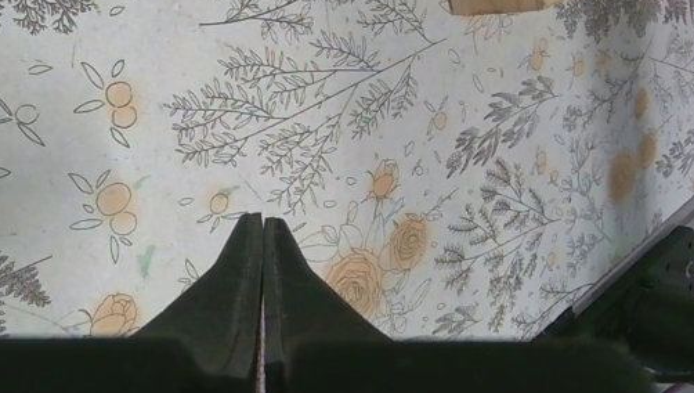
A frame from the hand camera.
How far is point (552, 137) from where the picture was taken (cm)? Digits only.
38.1
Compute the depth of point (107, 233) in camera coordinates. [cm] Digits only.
20.2
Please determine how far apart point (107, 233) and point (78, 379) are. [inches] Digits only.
7.2
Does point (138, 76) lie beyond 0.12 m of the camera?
yep
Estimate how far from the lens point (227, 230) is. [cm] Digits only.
23.5
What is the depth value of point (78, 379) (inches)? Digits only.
1.2
